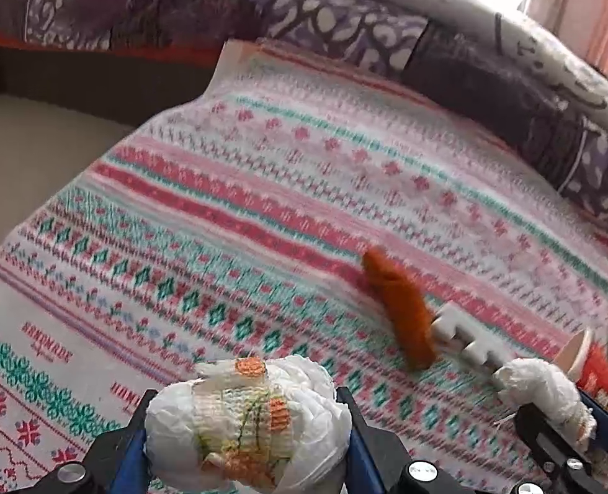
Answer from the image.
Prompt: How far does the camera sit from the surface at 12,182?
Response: Estimated at 24.6 inches.

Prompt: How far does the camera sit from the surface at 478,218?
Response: Estimated at 12.7 inches.

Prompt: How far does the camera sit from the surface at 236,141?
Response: Estimated at 12.7 inches.

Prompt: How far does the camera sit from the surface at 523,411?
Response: Estimated at 6.0 inches.

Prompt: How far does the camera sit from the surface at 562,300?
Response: Estimated at 11.5 inches.

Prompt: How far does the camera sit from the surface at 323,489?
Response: Estimated at 3.4 inches.

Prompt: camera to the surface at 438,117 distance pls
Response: 17.2 inches from the camera.

